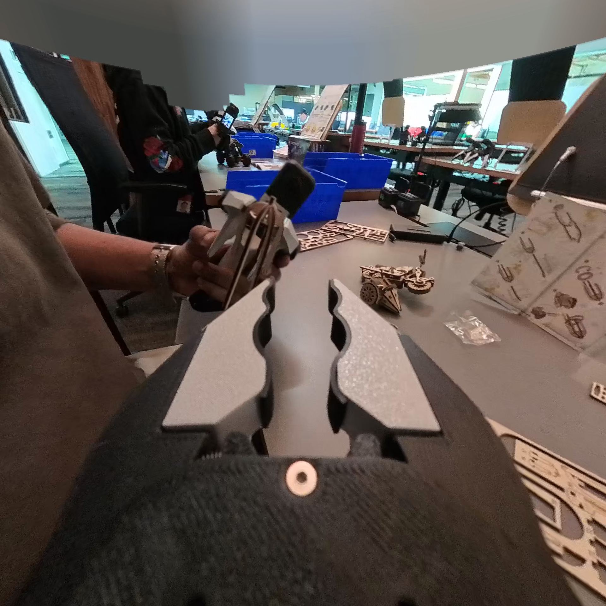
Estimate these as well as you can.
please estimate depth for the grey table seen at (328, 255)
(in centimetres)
54.8 centimeters

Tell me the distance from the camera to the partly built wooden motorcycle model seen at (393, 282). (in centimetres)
42.7 centimeters

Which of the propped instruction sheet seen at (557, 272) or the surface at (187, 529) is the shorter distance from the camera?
The surface at (187, 529)

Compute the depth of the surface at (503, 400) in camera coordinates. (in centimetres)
27.3 centimeters

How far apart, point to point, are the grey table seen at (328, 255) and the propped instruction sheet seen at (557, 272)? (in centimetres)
36.9 centimeters

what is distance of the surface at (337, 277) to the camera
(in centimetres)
47.4 centimeters

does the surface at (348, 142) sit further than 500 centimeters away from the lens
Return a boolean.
False

